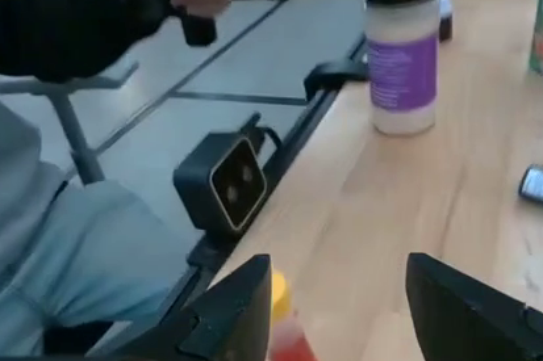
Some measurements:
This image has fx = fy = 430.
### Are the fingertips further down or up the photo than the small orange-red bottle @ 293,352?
up

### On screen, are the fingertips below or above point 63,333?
above

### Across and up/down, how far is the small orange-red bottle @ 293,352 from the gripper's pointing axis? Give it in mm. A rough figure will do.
12 left, 60 down

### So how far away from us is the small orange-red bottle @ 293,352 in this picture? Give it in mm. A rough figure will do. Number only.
167

